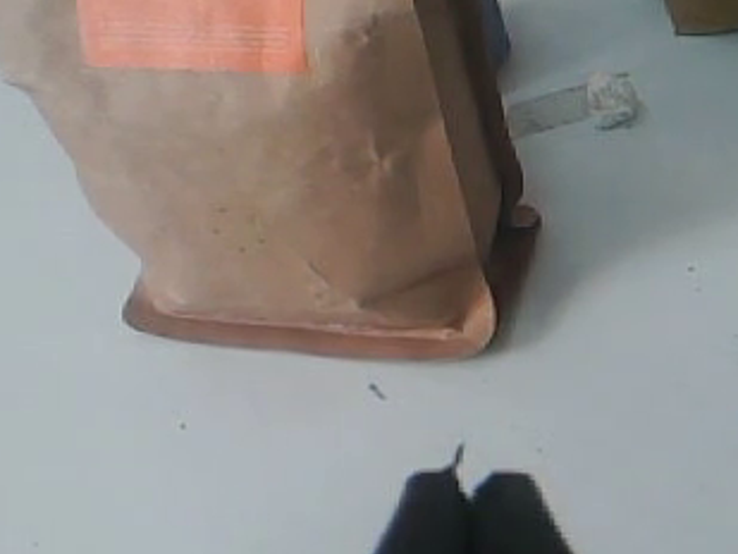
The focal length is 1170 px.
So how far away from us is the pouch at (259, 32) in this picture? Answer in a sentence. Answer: The depth is 0.252 metres.
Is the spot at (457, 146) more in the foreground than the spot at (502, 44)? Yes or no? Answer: yes
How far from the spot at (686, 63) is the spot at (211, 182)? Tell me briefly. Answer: 0.208 metres
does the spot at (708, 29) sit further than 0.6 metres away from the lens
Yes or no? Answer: no
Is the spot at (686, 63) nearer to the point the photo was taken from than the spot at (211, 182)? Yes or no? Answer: no
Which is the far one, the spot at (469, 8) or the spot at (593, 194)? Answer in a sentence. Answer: The spot at (593, 194) is the farther one.
